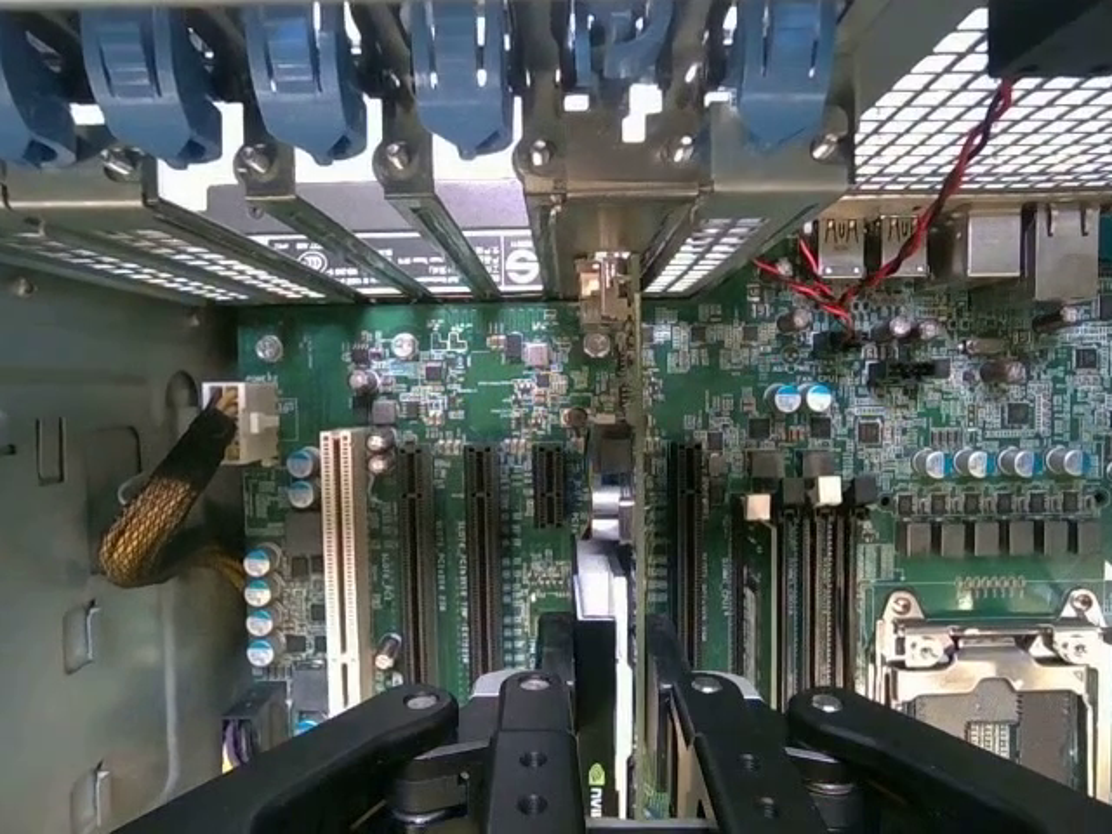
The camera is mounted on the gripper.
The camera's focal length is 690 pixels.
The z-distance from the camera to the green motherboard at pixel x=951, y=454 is 20.6 centimeters.
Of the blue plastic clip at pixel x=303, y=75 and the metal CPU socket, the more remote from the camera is the metal CPU socket.
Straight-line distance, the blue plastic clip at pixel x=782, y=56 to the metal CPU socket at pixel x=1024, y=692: 21.4 centimeters.
